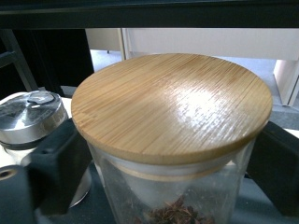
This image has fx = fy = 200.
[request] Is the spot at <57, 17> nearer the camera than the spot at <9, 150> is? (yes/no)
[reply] No.
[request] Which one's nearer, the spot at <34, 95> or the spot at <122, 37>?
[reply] The spot at <34, 95>.
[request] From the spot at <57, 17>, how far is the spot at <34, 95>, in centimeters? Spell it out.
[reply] Seven centimetres.
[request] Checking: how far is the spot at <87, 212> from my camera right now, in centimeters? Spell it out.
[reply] Twenty centimetres.
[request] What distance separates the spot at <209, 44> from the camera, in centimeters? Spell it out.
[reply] One hundred thirty-eight centimetres.
